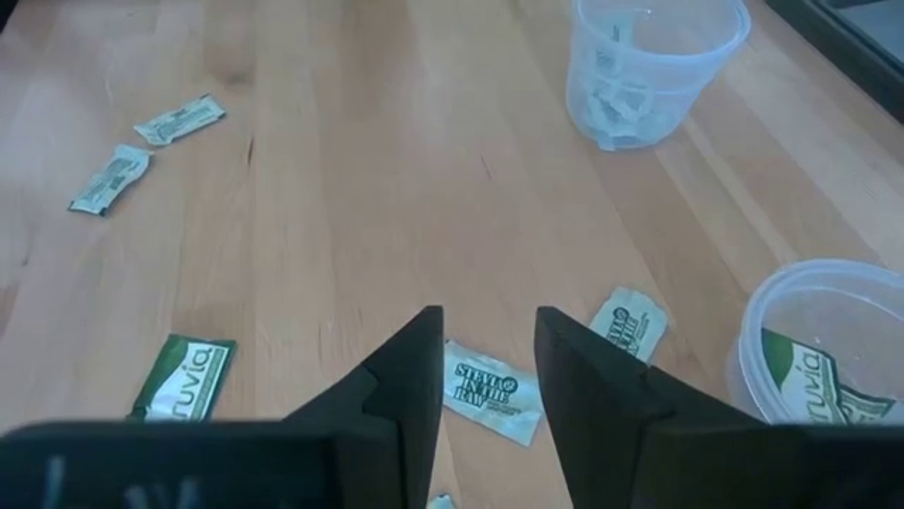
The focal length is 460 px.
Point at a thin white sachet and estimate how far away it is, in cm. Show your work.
Position in the image: (490, 390)
Endpoints: (476, 421), (501, 362)
Span in pixels = sqrt((501 - 476)^2 + (421 - 362)^2) = 64 px
True span: about 3.3 cm
Depth = focal length * true span / span in pixels = 460 * 3.3 / 64 = 23.7 cm
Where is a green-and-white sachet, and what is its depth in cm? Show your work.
Position in the image: (202, 112)
Endpoints: (145, 138), (218, 105)
Span in pixels = sqrt((218 - 145)^2 + (138 - 105)^2) = 80 px
True span: about 6.0 cm
Depth = focal length * true span / span in pixels = 460 * 6.0 / 80 = 34.5 cm
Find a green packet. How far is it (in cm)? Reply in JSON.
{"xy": [184, 383], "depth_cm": 24.0}
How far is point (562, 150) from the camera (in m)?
0.331
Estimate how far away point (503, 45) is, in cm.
40.2
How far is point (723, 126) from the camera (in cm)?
34.2
